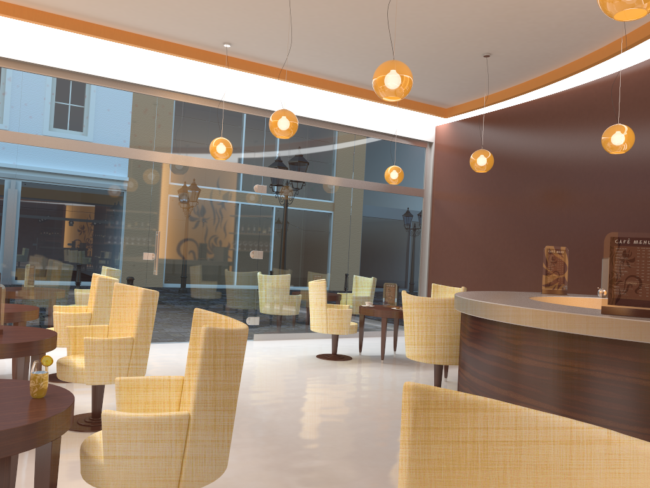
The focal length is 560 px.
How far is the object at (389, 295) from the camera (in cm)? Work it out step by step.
Edges: (390, 283), (389, 305)
Real span ≈ 30.9 cm
Span in pixels = √((390 - 389)² + (305 - 283)²) = 22 px
Distance from the camera = focal length × real span / span in pixels = 560 × 30.9 / 22 = 786.5 cm
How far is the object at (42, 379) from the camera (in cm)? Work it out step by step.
Edges: (44, 355), (35, 398)
Real span ≈ 17.8 cm
Span in pixels = √((44 - 35)² + (398 - 355)²) = 44 px
Distance from the camera = focal length × real span / span in pixels = 560 × 17.8 / 44 = 226.5 cm
